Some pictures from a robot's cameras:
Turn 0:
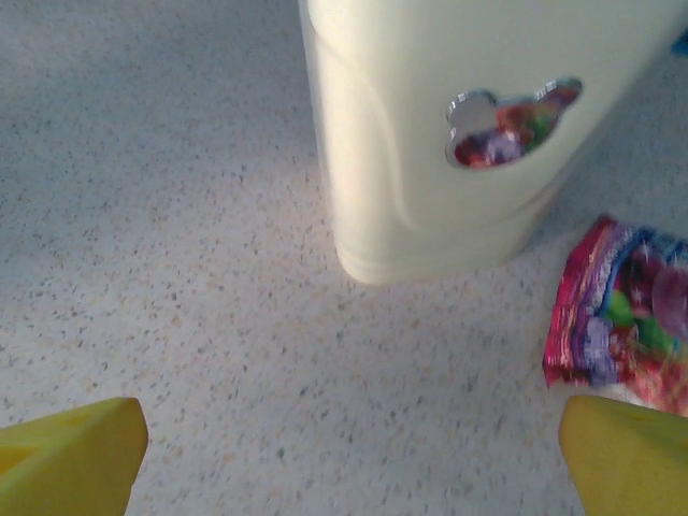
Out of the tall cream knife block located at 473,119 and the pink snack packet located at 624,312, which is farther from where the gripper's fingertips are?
pink snack packet
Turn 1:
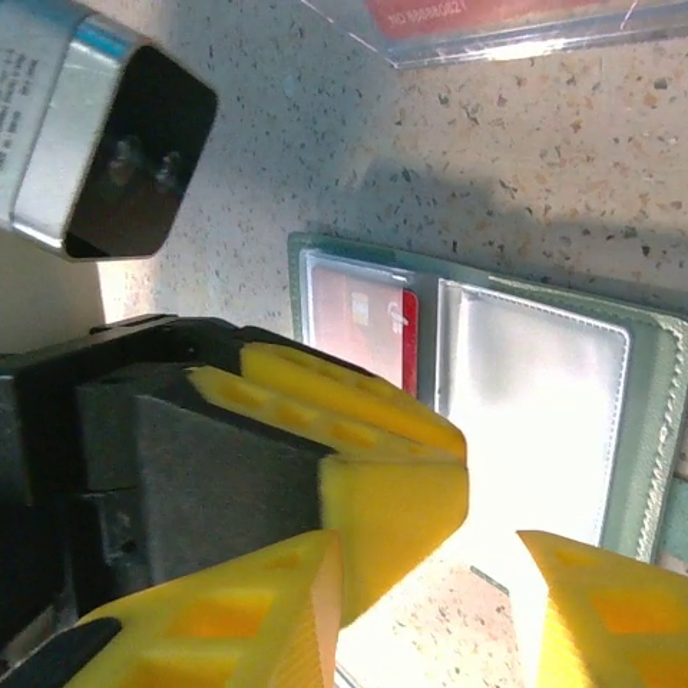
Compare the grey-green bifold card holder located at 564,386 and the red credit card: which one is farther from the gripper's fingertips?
red credit card
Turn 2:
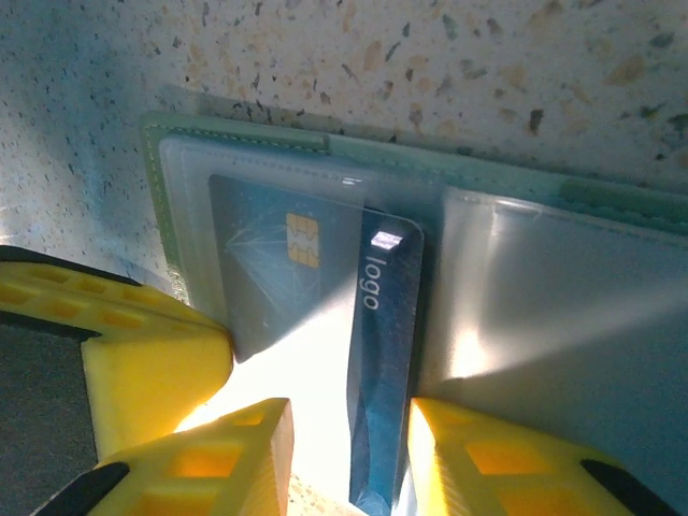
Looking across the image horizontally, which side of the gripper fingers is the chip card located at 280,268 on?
left
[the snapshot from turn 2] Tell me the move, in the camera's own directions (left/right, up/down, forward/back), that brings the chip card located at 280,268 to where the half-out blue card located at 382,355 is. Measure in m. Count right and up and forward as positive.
(0.023, -0.018, -0.010)
